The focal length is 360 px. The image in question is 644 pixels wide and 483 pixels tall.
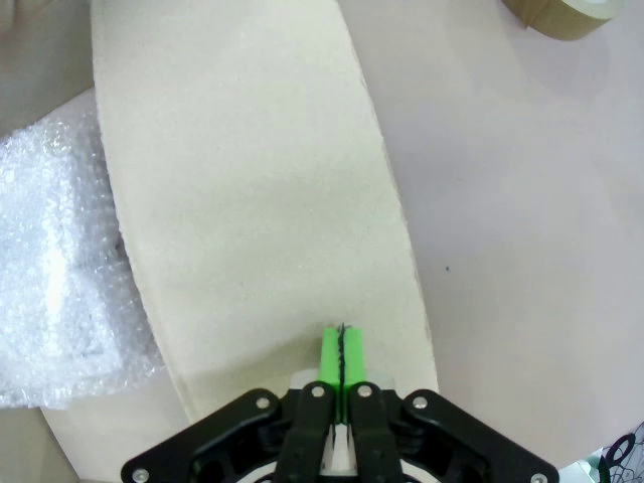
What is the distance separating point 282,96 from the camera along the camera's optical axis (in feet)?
0.421

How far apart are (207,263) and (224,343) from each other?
3.3cm

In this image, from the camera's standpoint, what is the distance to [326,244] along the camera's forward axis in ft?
0.446

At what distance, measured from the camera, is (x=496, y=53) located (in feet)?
0.685

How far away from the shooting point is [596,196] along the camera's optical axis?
0.218m

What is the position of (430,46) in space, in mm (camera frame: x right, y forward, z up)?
(74, 210, 140)

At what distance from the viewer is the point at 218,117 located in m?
0.128

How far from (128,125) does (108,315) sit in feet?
0.530

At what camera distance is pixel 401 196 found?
22.4 centimetres

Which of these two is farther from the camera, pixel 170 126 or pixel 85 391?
pixel 85 391

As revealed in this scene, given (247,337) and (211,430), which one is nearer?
(211,430)

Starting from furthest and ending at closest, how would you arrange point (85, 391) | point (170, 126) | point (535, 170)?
point (85, 391) > point (535, 170) > point (170, 126)

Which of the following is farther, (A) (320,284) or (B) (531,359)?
(B) (531,359)

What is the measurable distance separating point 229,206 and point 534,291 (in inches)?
8.54

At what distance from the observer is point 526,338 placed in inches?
9.15

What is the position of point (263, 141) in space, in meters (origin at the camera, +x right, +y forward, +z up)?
(-0.022, 0.130, 0.042)

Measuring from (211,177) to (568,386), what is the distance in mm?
306

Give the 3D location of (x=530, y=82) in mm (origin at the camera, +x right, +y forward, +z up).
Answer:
(152, 210, 124)

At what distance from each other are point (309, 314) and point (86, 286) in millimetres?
190

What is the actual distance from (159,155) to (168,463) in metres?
0.110

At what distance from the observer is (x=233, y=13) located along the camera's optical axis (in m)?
0.122

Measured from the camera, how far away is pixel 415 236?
8.92 inches

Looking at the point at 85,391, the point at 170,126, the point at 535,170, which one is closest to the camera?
the point at 170,126
